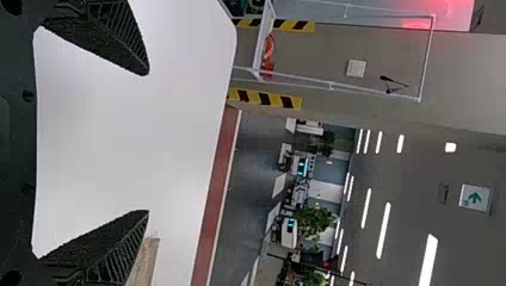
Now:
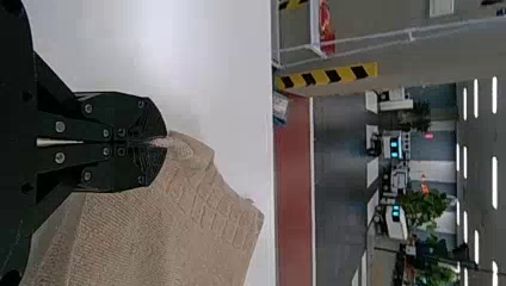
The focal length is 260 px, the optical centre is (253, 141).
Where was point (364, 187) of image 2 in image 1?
[269, 198]
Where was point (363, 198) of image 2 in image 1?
[266, 207]
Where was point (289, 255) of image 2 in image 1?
hidden
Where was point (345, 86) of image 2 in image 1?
[272, 110]
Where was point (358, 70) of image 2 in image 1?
[286, 101]
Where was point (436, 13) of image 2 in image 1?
[351, 73]
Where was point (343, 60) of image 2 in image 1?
[275, 88]
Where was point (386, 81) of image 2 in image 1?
[305, 114]
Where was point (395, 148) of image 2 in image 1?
[302, 167]
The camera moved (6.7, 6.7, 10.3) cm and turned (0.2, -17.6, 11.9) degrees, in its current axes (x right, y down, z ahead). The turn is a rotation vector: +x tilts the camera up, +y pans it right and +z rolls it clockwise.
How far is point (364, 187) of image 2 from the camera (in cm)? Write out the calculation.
In image 1: (269, 198)
Lens distortion: small
Without the rotation = (269, 198) rotated by (-0.2, 17.6, -11.9) degrees = (366, 190)
Shift in y = 190 - 187 = 3 px, too small to triangulate
Depth: about 563.1 cm
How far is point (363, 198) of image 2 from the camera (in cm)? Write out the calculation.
In image 1: (266, 207)
Lens distortion: small
Without the rotation = (266, 207) rotated by (-0.2, 17.6, -11.9) degrees = (364, 200)
Shift in y = 200 - 198 = 2 px, too small to triangulate
Depth: about 552.7 cm
